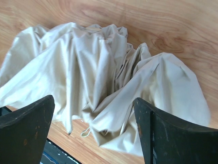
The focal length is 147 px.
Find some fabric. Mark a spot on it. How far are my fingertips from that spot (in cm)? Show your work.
Where the fingertips would meet: pixel (93, 99), depth: about 14.9 cm
Fabric: pixel (92, 68), depth: about 16.7 cm
Forward = object depth - fingertip depth = 16.7 - 14.9 = 1.8 cm
Right of the fingertips: about -0.2 cm
Down from the fingertips: about -3.2 cm
Distance = sqrt(forward^2 + right^2 + down^2) = sqrt(1.8^2 + (-0.2)^2 + (-3.2)^2) = 3.7 cm
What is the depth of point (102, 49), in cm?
15.6
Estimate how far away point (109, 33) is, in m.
0.194
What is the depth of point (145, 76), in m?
0.162
